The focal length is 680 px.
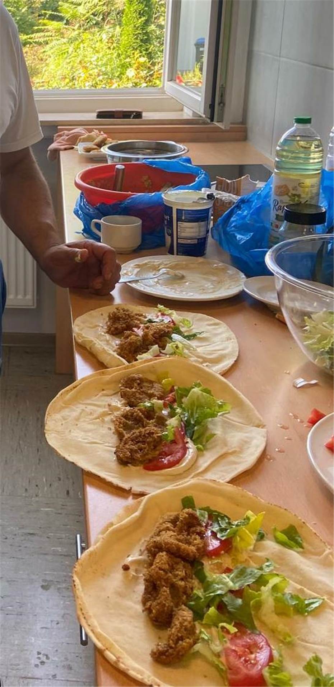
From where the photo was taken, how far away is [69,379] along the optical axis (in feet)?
9.49

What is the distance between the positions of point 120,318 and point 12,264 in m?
1.78

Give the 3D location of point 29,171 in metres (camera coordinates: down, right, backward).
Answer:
(-0.45, -0.36, -1.78)

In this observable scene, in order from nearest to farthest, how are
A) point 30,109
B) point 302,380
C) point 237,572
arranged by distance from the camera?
point 237,572
point 302,380
point 30,109

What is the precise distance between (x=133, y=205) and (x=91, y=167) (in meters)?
0.29

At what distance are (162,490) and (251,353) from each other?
45 centimetres

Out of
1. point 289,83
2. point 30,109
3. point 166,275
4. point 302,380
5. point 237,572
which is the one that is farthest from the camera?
point 289,83

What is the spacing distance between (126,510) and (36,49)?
8.82ft

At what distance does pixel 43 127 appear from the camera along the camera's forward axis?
274 cm

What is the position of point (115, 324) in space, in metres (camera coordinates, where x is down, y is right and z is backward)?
(-0.03, -0.10, -1.25)

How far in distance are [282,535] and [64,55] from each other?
275 centimetres

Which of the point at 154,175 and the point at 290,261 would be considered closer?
the point at 290,261

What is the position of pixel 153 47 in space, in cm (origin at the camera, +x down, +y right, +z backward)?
(-134, -6, -306)

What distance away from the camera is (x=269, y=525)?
31.2 inches

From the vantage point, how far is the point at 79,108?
299 cm

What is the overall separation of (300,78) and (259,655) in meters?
1.81

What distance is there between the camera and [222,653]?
629 millimetres

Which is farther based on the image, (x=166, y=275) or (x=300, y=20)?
(x=300, y=20)

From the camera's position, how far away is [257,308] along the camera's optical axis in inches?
54.8

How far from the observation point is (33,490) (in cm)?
221

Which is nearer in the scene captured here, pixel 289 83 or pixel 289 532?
pixel 289 532

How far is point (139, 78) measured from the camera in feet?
10.2

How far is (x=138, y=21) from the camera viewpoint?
2.98 metres
